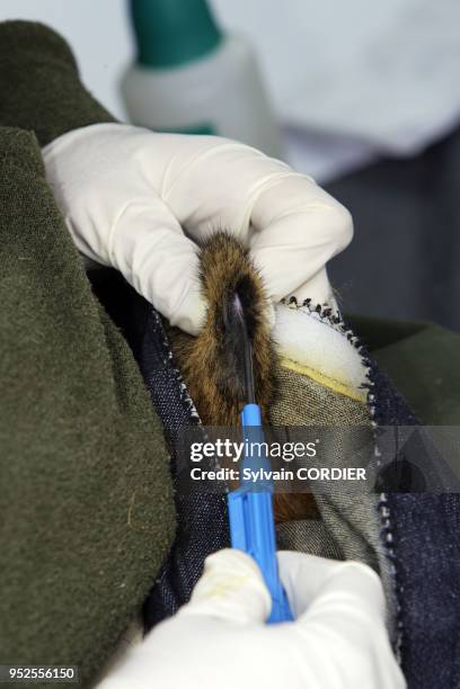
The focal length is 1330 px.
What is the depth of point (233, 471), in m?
0.499
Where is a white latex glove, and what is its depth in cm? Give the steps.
Location: (184, 207)
Edge pixels: (46, 173), (342, 248)
Apparent size = sqrt((342 - 46)^2 + (248 - 173)^2) = 305 px
True size ≈ 12.5 cm
Distance = focal length * true size / apparent size = 1330 * 12.5 / 305 = 54.5 cm
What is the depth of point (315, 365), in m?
0.514
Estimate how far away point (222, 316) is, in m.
0.504
